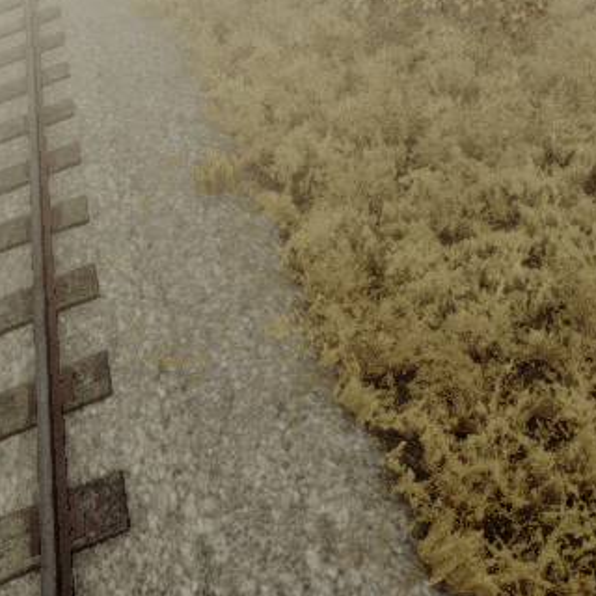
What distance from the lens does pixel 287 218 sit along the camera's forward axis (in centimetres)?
615

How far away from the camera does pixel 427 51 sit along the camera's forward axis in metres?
7.37

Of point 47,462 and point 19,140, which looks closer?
point 47,462

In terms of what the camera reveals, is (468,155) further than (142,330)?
Yes

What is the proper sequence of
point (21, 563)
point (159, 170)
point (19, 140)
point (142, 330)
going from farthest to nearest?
point (19, 140) → point (159, 170) → point (142, 330) → point (21, 563)

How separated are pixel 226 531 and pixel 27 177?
4.55m

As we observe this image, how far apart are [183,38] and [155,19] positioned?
81 cm

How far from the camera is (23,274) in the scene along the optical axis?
5.76 m

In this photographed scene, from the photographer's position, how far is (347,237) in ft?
19.4

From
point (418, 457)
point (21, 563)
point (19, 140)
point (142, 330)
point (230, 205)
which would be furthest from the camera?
point (19, 140)

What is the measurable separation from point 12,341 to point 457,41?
5791 millimetres

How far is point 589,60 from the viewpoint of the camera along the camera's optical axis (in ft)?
21.0

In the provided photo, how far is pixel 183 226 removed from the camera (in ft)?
19.6

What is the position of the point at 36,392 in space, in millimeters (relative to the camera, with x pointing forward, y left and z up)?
(4699, 2058, -708)

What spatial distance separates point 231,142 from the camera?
7.00m

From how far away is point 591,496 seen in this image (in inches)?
175

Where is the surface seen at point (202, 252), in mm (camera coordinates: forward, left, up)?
(5745, 946, 468)

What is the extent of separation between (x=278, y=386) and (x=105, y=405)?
137 centimetres

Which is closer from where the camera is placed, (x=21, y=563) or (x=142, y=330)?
(x=21, y=563)

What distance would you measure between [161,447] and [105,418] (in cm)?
54

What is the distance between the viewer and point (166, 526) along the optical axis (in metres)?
4.25

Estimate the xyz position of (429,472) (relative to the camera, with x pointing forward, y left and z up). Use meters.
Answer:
(4.74, -0.93, -1.22)

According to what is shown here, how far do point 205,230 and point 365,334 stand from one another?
1990mm
